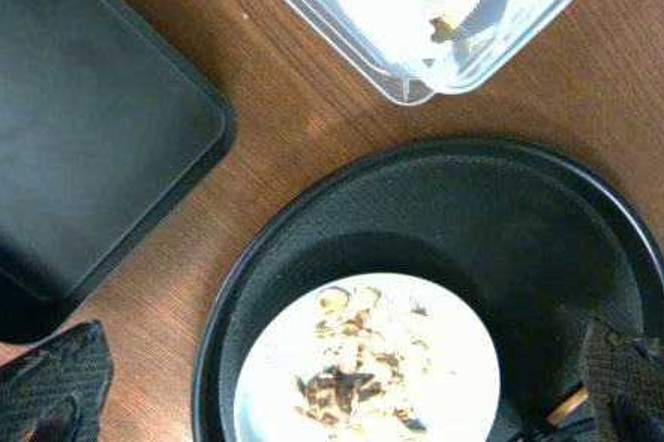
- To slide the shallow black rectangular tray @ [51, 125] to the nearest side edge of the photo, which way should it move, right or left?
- left
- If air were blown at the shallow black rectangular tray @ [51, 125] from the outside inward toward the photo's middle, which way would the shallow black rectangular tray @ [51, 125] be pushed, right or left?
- right
